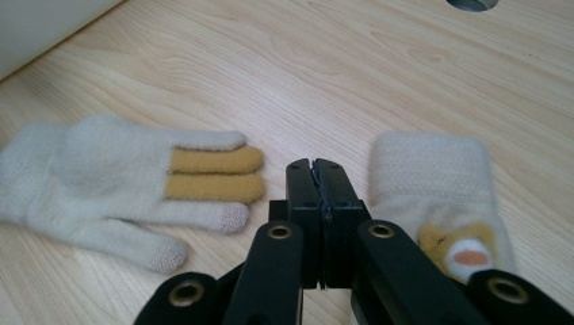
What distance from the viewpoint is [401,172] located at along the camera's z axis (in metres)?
0.183

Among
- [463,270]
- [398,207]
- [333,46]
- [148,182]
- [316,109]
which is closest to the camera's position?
[463,270]

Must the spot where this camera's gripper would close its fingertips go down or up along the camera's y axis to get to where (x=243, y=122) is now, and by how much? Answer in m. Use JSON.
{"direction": "up", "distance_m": 0.040}

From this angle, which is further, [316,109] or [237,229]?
[316,109]

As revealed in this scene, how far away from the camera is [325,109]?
23.3 cm

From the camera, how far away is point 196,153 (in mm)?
205

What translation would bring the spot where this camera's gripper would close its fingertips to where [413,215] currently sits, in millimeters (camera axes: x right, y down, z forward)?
(66, 23, 60)

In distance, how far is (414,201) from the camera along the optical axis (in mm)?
176

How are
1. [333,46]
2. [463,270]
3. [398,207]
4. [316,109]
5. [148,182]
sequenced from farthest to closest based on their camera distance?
[333,46] > [316,109] > [148,182] > [398,207] > [463,270]

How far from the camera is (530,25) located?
263mm

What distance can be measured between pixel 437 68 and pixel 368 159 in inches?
4.26

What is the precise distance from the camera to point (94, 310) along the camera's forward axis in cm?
17.3

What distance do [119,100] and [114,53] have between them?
0.063 m

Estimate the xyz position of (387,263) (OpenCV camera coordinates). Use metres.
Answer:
(0.021, 0.021, 0.061)

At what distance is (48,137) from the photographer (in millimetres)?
212

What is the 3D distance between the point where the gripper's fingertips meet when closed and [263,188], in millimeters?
91

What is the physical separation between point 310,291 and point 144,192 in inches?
4.93

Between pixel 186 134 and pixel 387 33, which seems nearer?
pixel 186 134

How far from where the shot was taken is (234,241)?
0.189 meters

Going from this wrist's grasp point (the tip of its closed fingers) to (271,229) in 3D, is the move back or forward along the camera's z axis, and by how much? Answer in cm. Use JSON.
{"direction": "back", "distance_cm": 3.8}

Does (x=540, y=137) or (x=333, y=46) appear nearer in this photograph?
(x=540, y=137)

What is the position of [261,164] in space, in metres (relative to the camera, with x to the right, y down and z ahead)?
(-0.017, 0.001, 0.213)

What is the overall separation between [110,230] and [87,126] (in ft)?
0.240

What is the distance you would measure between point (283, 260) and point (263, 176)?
0.485 ft

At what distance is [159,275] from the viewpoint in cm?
18.1

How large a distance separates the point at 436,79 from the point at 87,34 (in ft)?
1.090

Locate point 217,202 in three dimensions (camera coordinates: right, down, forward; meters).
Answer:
(-0.046, 0.026, 0.198)
